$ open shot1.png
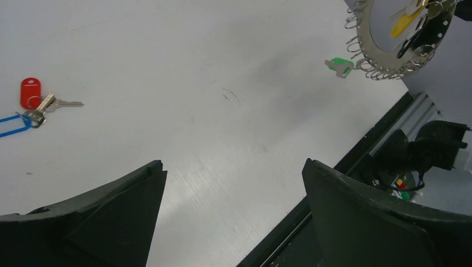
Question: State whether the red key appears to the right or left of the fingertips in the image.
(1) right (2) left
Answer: 2

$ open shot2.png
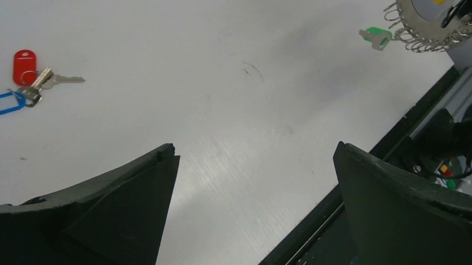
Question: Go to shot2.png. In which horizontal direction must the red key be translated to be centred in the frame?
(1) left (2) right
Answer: 2

